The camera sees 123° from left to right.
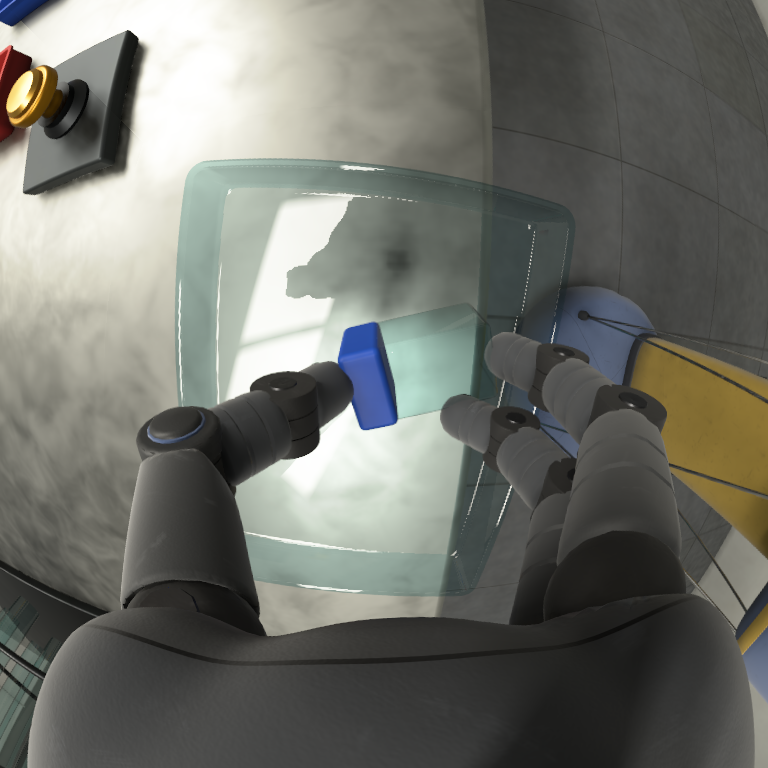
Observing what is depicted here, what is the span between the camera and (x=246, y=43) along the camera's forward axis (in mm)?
176

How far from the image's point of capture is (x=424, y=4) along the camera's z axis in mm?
169

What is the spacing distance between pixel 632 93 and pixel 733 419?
3.921 ft

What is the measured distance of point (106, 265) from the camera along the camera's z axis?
228 mm

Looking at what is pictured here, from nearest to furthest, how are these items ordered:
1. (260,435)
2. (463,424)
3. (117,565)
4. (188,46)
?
(260,435) → (463,424) → (188,46) → (117,565)

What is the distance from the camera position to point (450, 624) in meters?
0.03

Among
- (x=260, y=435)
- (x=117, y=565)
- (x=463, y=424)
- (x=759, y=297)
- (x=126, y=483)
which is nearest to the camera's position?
(x=260, y=435)

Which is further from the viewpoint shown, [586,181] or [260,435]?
[586,181]

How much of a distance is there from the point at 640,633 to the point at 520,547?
1.58 meters

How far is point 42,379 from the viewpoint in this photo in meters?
0.26

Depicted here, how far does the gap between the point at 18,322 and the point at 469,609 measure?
6.193ft

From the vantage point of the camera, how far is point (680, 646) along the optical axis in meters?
0.02

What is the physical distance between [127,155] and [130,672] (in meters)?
0.34

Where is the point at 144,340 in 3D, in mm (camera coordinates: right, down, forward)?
(-200, -36, 250)

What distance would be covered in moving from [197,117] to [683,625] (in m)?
0.34

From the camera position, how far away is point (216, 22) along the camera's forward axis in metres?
0.16

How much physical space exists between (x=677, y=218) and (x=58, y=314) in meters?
1.68

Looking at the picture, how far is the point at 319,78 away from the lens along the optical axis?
193 millimetres

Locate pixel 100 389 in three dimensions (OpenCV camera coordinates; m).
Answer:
(-0.267, 0.005, 0.262)

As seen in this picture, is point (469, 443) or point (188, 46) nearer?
point (469, 443)

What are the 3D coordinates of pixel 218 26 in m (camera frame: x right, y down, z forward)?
(-0.139, -0.299, 0.166)

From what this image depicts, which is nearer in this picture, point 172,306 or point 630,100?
point 172,306

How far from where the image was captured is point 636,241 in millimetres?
958
